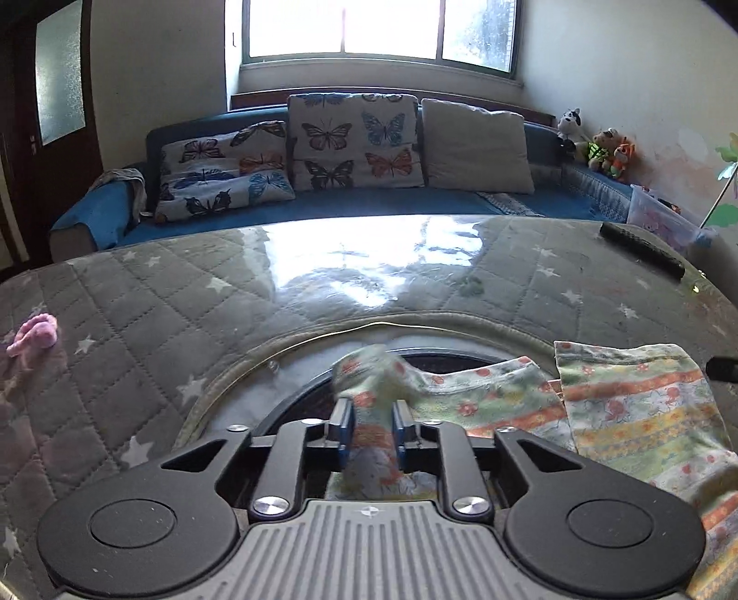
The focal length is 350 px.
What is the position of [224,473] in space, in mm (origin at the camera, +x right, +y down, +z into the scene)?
(-34, 35, 69)

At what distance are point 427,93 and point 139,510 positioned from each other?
239.9cm

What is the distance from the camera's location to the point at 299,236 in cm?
36.5

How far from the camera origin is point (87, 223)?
822 mm

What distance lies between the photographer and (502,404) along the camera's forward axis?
0.665 feet

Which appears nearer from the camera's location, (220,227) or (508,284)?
(508,284)

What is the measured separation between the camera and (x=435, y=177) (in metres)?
1.548

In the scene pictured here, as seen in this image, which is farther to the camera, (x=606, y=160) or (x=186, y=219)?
(x=606, y=160)

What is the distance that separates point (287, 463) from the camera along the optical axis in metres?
0.077

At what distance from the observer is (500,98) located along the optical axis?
212.1 cm

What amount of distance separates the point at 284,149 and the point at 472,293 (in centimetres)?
141.3

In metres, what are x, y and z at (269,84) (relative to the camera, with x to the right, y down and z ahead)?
(-0.676, -1.563, 1.768)

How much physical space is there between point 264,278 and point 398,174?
136.9cm

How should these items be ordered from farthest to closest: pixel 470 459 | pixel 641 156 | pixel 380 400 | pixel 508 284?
pixel 641 156
pixel 508 284
pixel 380 400
pixel 470 459

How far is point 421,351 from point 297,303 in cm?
10.7

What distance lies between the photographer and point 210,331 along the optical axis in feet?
0.795

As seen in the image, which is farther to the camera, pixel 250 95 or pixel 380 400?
pixel 250 95

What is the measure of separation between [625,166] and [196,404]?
7.040 feet

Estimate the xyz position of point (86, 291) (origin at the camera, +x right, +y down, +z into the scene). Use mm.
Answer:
(-314, -36, 276)

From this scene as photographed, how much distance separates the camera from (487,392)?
0.690 ft

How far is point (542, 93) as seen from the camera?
1.881 meters

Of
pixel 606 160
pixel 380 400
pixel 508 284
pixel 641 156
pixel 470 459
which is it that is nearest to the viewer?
pixel 470 459

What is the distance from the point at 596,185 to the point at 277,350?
1935mm
